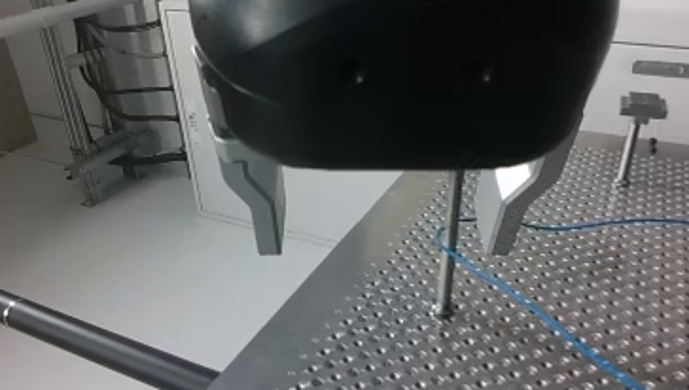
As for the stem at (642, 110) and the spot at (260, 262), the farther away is the spot at (260, 262).
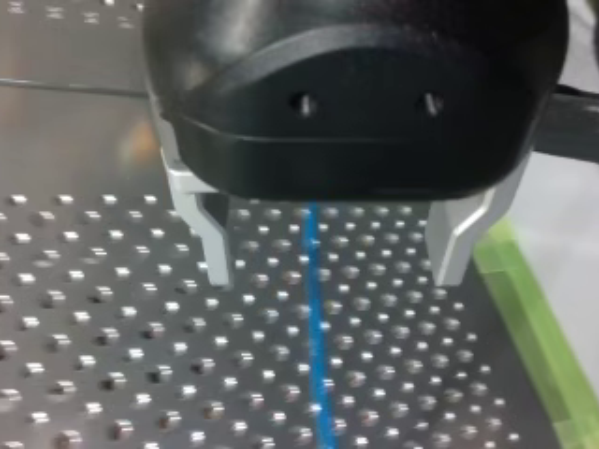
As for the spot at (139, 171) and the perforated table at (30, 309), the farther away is the spot at (139, 171).
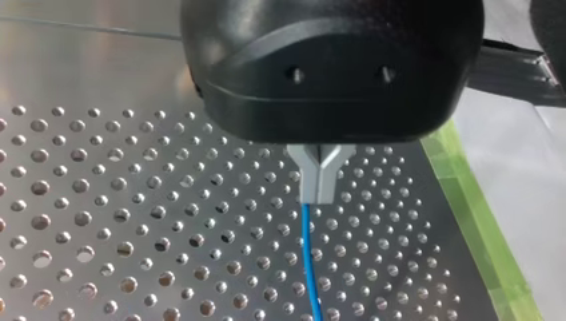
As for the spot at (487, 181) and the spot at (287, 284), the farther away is the spot at (487, 181).
